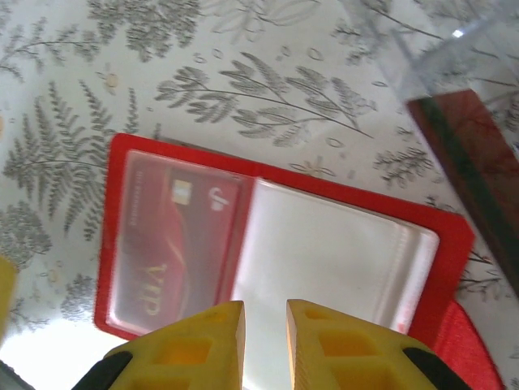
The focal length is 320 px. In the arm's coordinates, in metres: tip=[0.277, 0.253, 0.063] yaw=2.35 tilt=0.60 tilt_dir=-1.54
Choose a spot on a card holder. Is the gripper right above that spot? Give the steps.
Card holder: at (276, 243)
Going straight down, the gripper lands at: (315, 271)
Error right in the image ≈ -0.018 m
Error up in the image ≈ 0.012 m
Image right, in the arm's axes = (cos(yaw), sin(yaw)) = (cos(2.35), sin(2.35)) = (-0.703, 0.711)
Image up, in the arm's axes = (-sin(yaw), cos(yaw)) = (-0.711, -0.703)
Move = error right × image right + error up × image up = -0.018 × (-0.703, 0.711) + 0.012 × (-0.711, -0.703) = (0.004, -0.021) m
Goal = tip + move = (0.277, 0.253) + (0.004, -0.021) = (0.281, 0.232) m
Distance to move = √(0.004² + (-0.021)²) = 0.021 m
Lined up (within 0.02 m)? 0.021 ≥ 0.02, so no
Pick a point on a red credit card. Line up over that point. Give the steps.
Red credit card: at (174, 243)
Going straight down, the gripper lands at: (315, 271)
Error right in the image ≈ -0.064 m
Error up in the image ≈ 0.011 m
Image right, in the arm's axes = (cos(yaw), sin(yaw)) = (cos(2.35), sin(2.35)) = (-0.703, 0.711)
Image up, in the arm's axes = (-sin(yaw), cos(yaw)) = (-0.711, -0.703)
Move = error right × image right + error up × image up = -0.064 × (-0.703, 0.711) + 0.011 × (-0.711, -0.703) = (0.037, -0.053) m
Goal = tip + move = (0.277, 0.253) + (0.037, -0.053) = (0.314, 0.200) m
Distance to move = √(0.037² + (-0.053)²) = 0.065 m
Lined up to begin with (within 0.02 m)? 0.065 ≥ 0.02, so no
